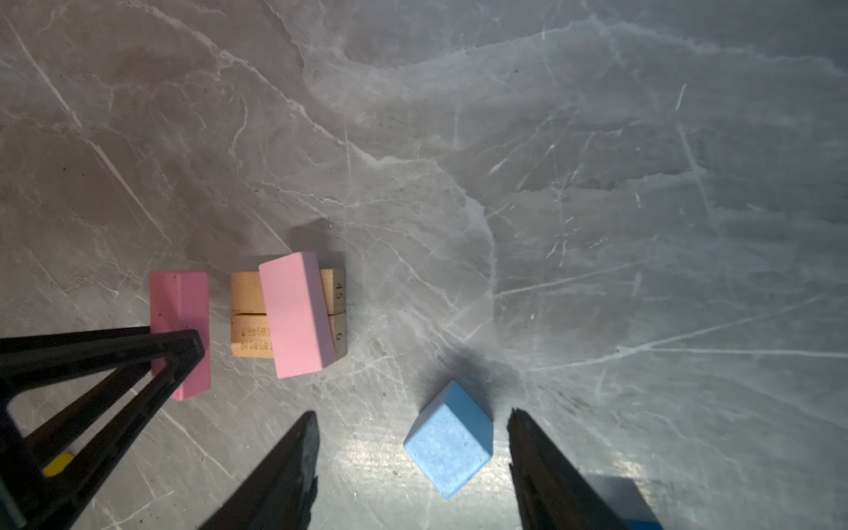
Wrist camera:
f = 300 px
Q: Which one are the fingertips closer to: the pink bar seen at 293,291 or the light-blue cube seen at 452,433?
(A) the pink bar
(B) the light-blue cube
A: B
